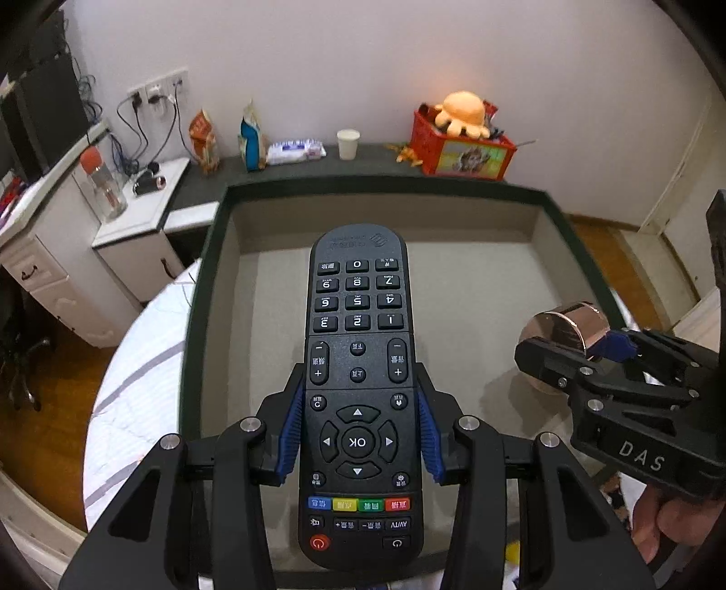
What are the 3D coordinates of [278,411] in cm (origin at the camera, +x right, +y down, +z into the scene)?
(-2.4, 3.5, 8.0)

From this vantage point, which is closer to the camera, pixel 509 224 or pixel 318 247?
pixel 318 247

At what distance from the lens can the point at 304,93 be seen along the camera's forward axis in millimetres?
726

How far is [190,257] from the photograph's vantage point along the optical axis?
30.67 inches

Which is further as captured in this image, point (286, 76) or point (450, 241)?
point (286, 76)

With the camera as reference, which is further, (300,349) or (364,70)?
(364,70)

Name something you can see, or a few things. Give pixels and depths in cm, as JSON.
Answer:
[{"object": "paper cup", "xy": [348, 143], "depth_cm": 80.0}, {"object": "red toy crate", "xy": [463, 150], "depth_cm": 75.3}, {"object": "grey tray", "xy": [458, 291], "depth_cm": 20.3}, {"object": "black remote control", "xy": [359, 363], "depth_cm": 10.0}, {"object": "wipes pack", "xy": [295, 152], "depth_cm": 81.0}, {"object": "canister", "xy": [567, 327], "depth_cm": 11.3}]

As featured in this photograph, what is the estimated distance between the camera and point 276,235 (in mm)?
210

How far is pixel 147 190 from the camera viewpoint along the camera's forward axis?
67.2 centimetres

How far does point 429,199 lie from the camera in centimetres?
20.6

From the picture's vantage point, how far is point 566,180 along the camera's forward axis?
1.16m

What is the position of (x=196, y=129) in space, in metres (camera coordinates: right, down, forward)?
(-0.493, -0.523, 0.644)

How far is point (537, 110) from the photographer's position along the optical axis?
0.81 metres

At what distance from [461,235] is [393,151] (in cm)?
82.1

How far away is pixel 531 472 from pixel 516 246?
23.1 centimetres

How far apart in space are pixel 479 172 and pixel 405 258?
3.019 feet

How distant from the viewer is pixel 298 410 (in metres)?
0.09
